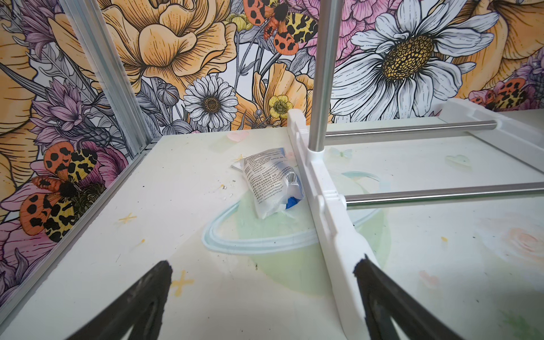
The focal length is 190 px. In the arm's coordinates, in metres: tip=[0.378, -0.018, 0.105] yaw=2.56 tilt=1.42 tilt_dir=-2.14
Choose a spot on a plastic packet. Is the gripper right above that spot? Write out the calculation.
Plastic packet: at (272, 180)
Going straight down, the gripper lands: below the picture
Error right in the picture ~ 0.005 m
Error up in the picture ~ 0.158 m
Picture right, in the arm's axes = (cos(yaw), sin(yaw)) = (cos(2.56), sin(2.56)) = (-0.836, 0.549)
Picture up, in the arm's axes = (-sin(yaw), cos(yaw)) = (-0.549, -0.836)
Move = error right * picture right + error up * picture up = 0.005 * (-0.836, 0.549) + 0.158 * (-0.549, -0.836) = (-0.091, -0.129) m
New position = tip + move = (0.378, -0.018) + (-0.091, -0.129) = (0.287, -0.147) m
Length of the move = sqrt((-0.091)**2 + (-0.129)**2) = 0.158 m
Lined up (within 0.02 m)? 0.158 >= 0.02, so no
